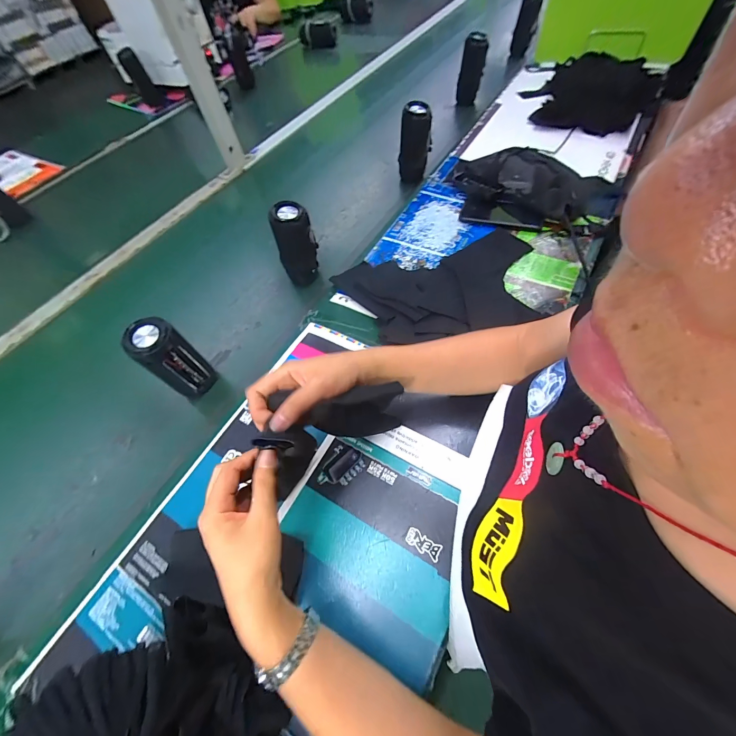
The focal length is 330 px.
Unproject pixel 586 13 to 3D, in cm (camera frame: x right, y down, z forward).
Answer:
(53.5, -86.7, 79.6)

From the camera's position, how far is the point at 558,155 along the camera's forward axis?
74.1 centimetres

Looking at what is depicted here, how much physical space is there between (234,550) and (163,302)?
25.39 inches

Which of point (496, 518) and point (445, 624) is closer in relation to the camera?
point (496, 518)

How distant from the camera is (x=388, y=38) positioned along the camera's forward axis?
1.252m

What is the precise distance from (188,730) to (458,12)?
196.7 centimetres

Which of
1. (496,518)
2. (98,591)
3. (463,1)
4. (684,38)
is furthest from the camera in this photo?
(463,1)

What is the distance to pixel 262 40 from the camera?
1.299 m

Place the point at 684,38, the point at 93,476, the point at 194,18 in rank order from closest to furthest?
the point at 93,476 < the point at 684,38 < the point at 194,18

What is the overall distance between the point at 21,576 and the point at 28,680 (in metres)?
0.124

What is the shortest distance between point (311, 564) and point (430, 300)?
40.3 centimetres

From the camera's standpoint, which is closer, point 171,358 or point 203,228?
point 171,358

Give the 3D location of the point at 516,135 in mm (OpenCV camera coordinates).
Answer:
(404, -631, 885)

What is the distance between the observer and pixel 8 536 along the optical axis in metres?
0.437

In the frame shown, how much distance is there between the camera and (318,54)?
125.3 cm

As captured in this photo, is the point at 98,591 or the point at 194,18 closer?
the point at 98,591

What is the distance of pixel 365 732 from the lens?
23.9cm

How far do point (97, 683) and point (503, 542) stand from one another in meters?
0.343

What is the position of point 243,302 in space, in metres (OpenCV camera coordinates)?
(-0.234, -0.124, 0.613)

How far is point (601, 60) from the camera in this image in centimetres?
81.4

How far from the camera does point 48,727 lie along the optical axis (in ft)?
0.765

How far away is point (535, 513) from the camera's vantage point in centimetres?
21.6

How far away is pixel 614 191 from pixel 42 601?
3.643ft
